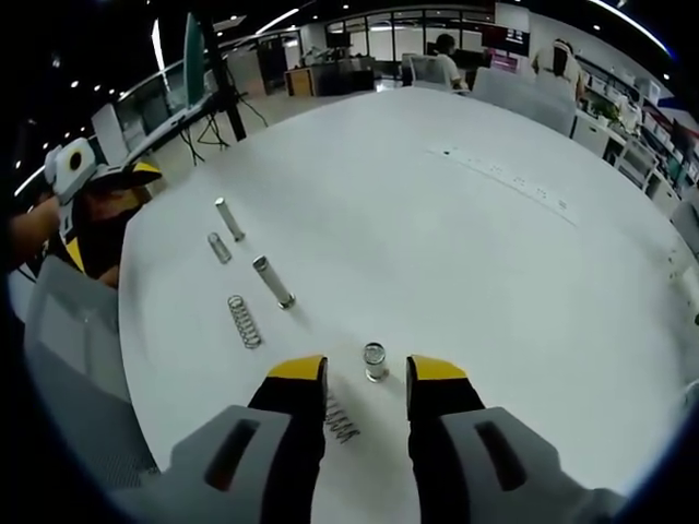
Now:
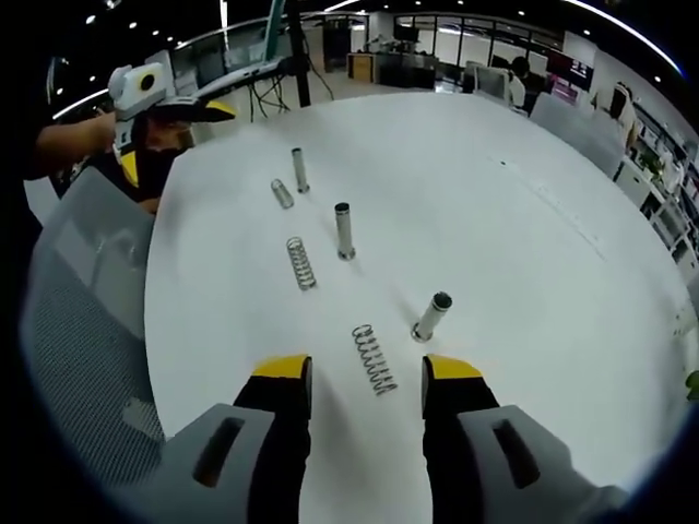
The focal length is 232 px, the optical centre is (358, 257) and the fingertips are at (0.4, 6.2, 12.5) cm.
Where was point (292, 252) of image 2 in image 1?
[234, 311]
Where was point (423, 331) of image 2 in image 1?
[375, 373]
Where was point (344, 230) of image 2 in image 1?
[273, 283]
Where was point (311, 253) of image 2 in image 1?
[253, 308]
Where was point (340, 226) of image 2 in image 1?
[266, 280]
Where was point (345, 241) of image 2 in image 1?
[279, 291]
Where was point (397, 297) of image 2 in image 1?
[344, 338]
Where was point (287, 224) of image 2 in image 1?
[228, 279]
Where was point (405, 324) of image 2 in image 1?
[357, 366]
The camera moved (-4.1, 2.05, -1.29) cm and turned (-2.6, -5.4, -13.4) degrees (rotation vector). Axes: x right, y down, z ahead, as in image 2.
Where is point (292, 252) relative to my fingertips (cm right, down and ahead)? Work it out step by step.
Match in image 1: (234, 311)
Lens distortion: too large to triangulate
Estimated depth ≈ 21.5 cm
Right of the camera ≈ -6.3 cm
Down from the camera ≈ -0.5 cm
From the fingertips = (right, down, depth) − fingertips = (-6.3, -0.5, 21.5) − (0.4, 6.2, 12.5) = (-6.7, -6.7, 9.0) cm
Between the fingers? no
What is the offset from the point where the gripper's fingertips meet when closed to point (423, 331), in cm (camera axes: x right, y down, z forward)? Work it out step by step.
Match in image 1: (375, 373)
Lens distortion: too large to triangulate
Estimated depth ≈ 15.7 cm
Right of the camera ≈ 4.7 cm
Down from the camera ≈ 5.3 cm
From the fingertips = (right, down, depth) − fingertips = (4.7, 5.3, 15.7) − (0.4, 6.2, 12.5) = (4.3, -0.9, 3.2) cm
Between the fingers? no
